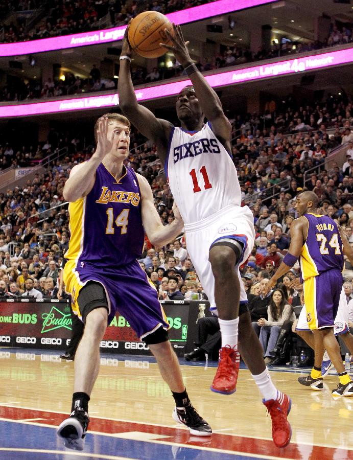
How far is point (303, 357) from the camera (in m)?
10.594
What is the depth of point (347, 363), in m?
9.855
